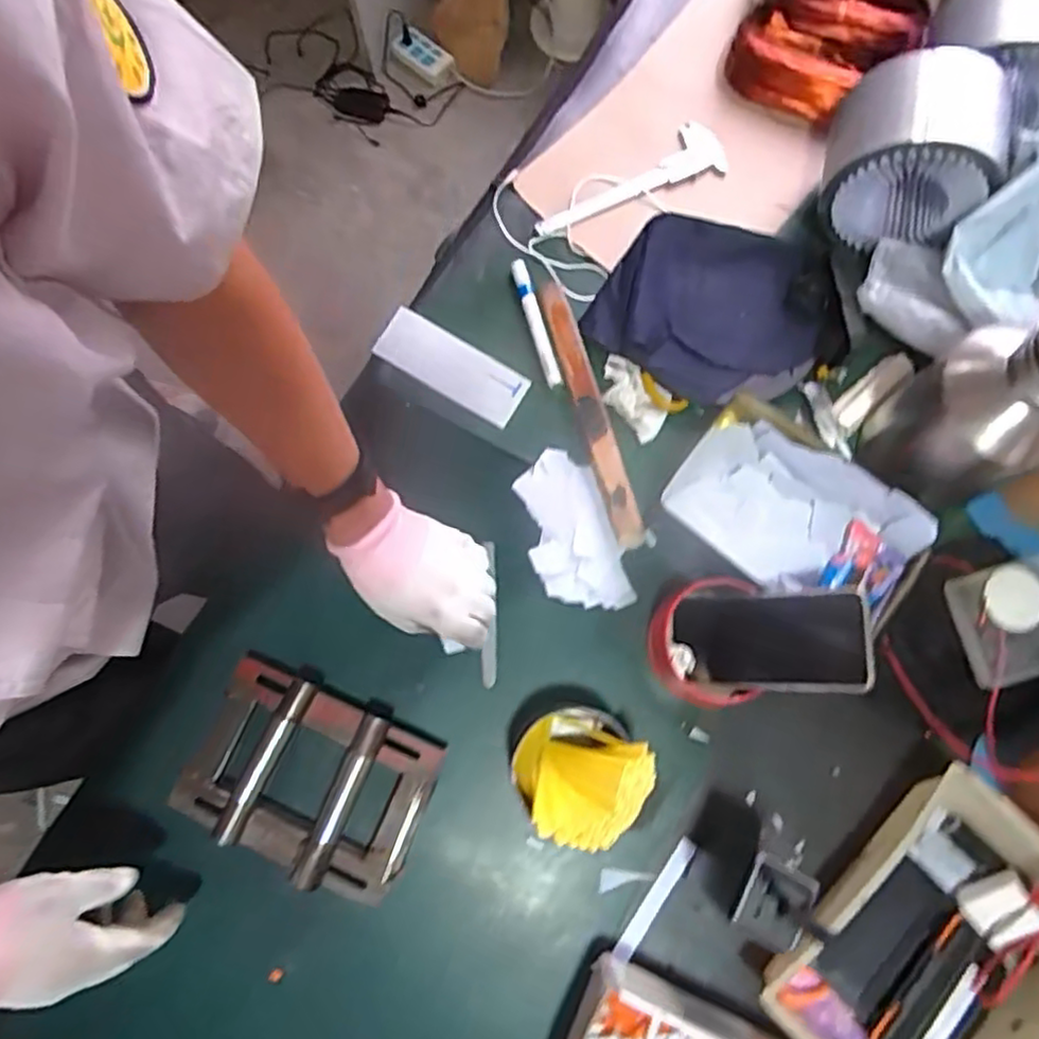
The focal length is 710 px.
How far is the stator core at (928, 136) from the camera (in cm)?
69.0
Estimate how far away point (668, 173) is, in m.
0.766
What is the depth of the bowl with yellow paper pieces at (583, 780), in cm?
57.5
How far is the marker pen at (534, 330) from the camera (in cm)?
71.8
